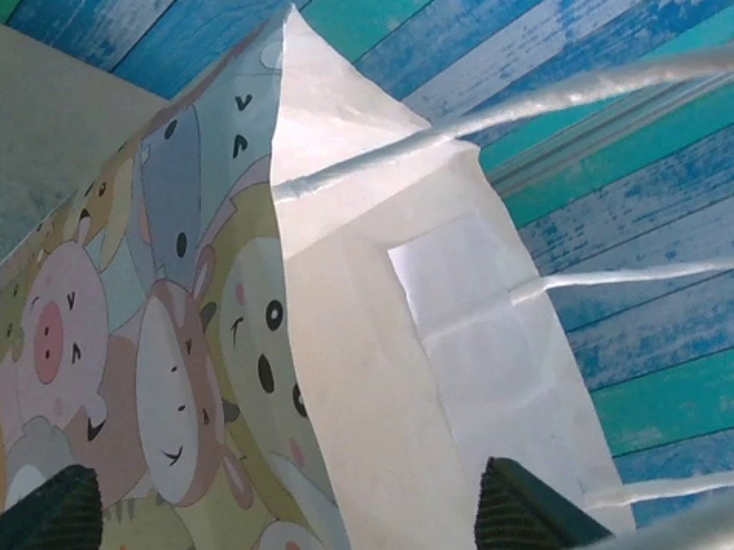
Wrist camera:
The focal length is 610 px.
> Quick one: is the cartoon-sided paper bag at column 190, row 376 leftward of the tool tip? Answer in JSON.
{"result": true}
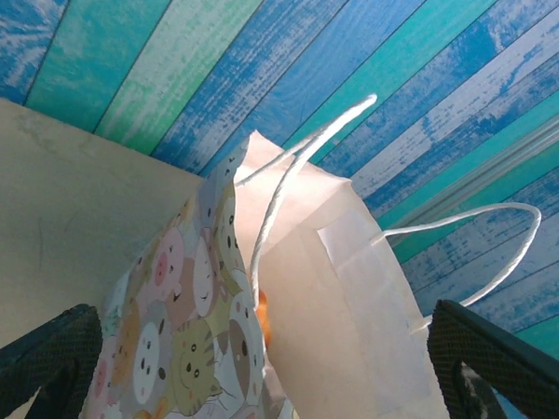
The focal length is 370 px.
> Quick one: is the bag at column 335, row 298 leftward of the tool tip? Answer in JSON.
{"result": false}
